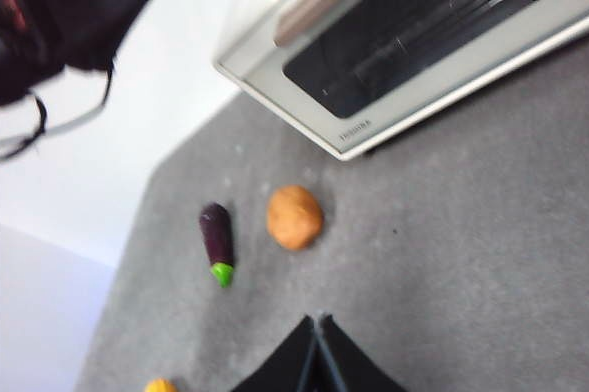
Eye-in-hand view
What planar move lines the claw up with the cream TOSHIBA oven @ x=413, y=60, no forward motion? right: 8.0 centimetres, up: 7.5 centimetres
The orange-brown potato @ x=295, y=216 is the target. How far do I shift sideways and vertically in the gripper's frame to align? left: 2.7 centimetres, down: 8.3 centimetres
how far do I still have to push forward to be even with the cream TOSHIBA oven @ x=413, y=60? 30.1 centimetres
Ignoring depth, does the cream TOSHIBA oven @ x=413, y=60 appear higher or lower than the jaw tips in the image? higher
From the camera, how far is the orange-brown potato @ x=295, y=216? 49.1 centimetres
